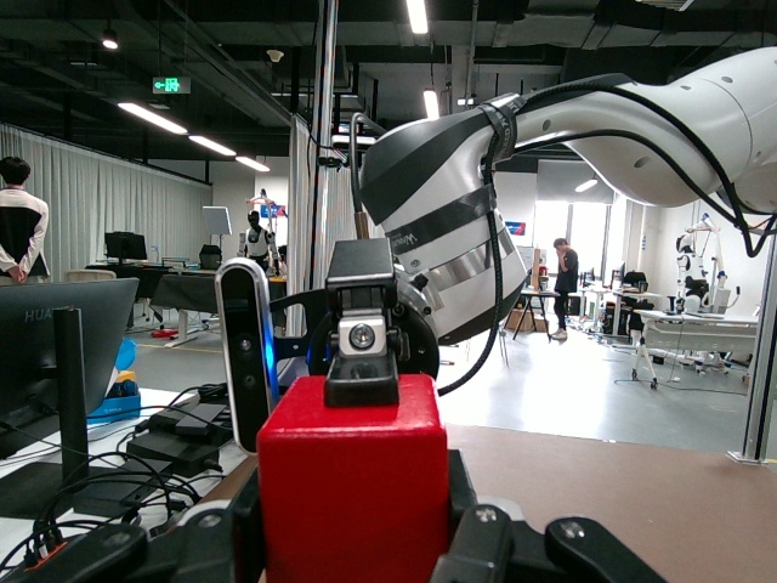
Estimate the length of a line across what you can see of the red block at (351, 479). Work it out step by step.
True span ~ 4.7 cm
Edges: (260, 481), (447, 478)
Span in the image = sqrt((447 - 260)**2 + (481 - 478)**2) = 187 px
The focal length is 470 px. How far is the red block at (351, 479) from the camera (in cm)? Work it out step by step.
Depth = focal length * true span / span in the image = 470 * 4.7 / 187 = 11.8 cm
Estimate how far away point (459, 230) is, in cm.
37.0
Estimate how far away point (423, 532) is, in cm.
11.7
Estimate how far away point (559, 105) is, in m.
0.397
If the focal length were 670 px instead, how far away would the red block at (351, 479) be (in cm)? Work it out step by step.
Depth = focal length * true span / span in the image = 670 * 4.7 / 187 = 16.8 cm
